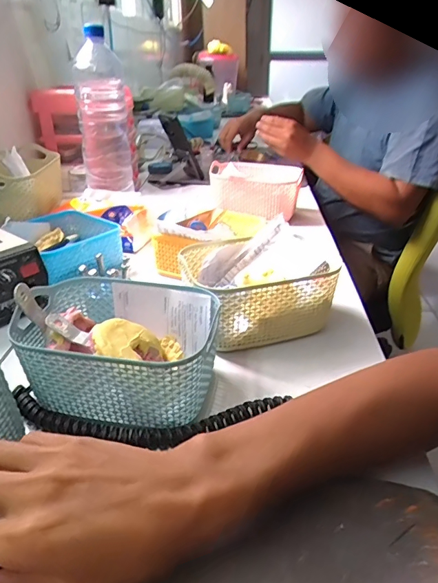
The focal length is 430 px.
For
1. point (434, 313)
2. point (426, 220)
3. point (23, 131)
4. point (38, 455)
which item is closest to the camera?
point (38, 455)

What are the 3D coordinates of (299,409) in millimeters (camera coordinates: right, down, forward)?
(55, 81, 295)

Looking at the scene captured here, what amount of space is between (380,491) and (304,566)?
0.083 metres

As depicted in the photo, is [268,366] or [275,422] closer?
[275,422]

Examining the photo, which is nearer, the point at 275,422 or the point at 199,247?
the point at 275,422

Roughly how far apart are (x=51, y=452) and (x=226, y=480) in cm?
10.2

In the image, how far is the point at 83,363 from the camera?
32.8cm

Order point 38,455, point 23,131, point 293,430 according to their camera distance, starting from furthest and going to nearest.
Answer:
point 23,131 → point 293,430 → point 38,455

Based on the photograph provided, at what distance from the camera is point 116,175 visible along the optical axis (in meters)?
0.763

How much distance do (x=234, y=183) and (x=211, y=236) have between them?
9.78 inches

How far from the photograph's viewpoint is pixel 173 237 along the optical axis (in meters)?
0.570

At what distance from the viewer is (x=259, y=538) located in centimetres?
27.9

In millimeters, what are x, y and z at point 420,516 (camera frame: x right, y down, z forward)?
(139, 156, 297)

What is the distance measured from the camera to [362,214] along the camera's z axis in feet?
3.524

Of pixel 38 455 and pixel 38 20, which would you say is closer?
pixel 38 455

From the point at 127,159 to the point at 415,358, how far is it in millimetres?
602

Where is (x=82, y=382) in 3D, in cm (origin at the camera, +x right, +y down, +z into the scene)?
(-10.8, 7.2, 34.2)

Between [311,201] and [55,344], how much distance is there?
718 millimetres

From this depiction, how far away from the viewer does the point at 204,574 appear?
26.0 centimetres

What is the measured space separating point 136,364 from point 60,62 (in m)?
0.877

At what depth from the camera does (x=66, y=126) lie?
0.836 meters

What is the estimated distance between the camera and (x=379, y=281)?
3.633 feet

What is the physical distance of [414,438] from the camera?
0.309m
